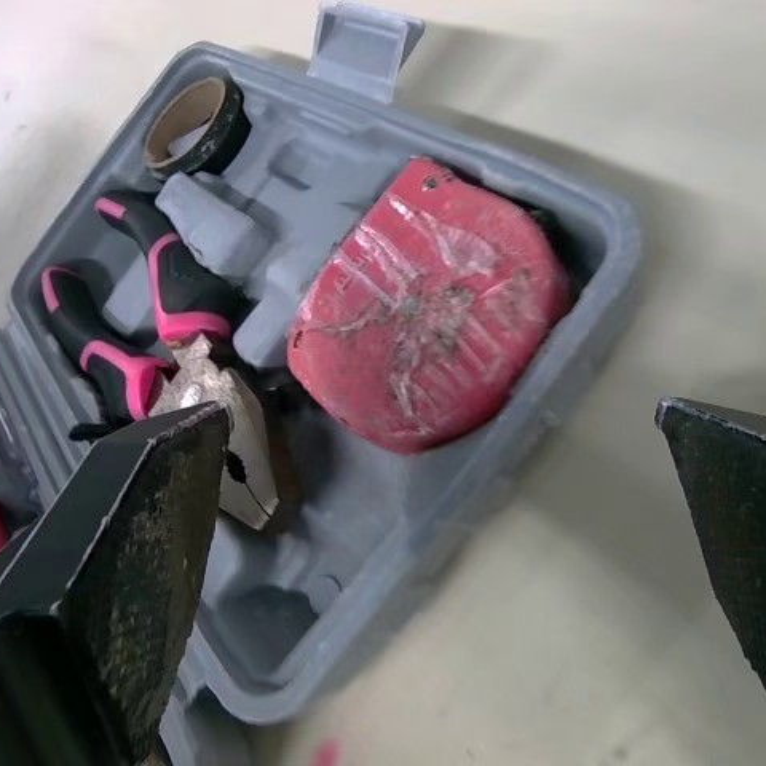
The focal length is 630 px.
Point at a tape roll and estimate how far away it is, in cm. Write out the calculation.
Location: (198, 134)
Endpoints: (155, 176), (240, 92)
Apparent size = sqrt((240 - 155)^2 + (176 - 92)^2) = 120 px
Physical size ≈ 4.0 cm
Distance from the camera = focal length * physical size / apparent size = 630 * 4.0 / 120 = 21.0 cm
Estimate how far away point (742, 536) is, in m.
0.079
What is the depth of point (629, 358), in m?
0.122
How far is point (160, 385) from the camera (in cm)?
17.2
